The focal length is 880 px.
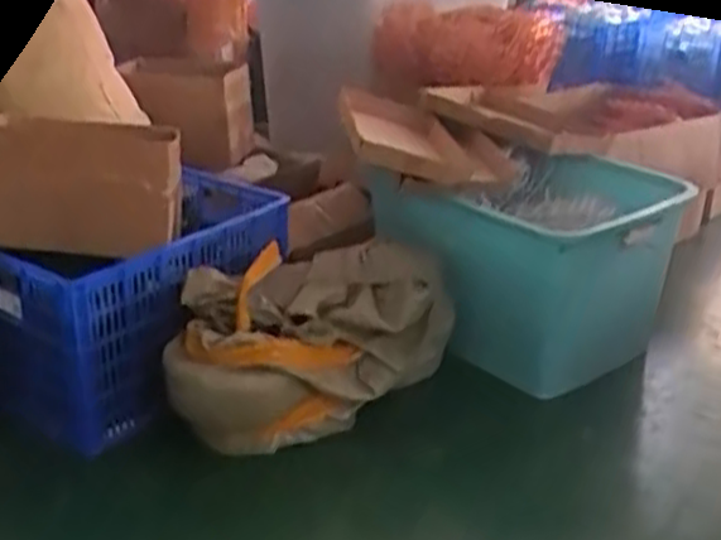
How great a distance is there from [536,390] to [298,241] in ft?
2.315

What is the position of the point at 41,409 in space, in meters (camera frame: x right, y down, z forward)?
(-0.609, 0.266, 1.680)

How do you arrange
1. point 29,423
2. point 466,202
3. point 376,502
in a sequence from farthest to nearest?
1. point 466,202
2. point 29,423
3. point 376,502

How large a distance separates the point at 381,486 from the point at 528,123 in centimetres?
83.9

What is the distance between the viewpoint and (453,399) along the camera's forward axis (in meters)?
1.983

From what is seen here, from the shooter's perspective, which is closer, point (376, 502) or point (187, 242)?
point (376, 502)

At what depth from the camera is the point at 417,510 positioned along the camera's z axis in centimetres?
152.7

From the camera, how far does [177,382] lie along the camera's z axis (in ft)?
5.546

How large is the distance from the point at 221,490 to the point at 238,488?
0.100 feet

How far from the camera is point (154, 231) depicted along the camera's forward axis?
1691mm

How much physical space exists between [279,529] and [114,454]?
35.3cm

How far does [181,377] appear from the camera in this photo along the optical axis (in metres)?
1.689

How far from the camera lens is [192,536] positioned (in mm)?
1558

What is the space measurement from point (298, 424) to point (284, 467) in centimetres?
9.3

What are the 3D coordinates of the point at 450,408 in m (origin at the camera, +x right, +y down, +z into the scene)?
(0.203, 0.312, 1.983)

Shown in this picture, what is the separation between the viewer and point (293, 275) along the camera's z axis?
6.307 feet

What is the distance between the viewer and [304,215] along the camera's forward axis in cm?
222.6

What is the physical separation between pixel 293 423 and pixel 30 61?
1005 millimetres

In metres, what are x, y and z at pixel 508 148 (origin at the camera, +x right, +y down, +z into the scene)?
(0.338, -0.279, 2.008)

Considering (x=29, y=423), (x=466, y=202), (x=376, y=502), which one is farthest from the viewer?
(x=466, y=202)

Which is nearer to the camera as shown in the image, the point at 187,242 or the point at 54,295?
the point at 54,295

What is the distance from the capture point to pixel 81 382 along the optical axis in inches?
63.30
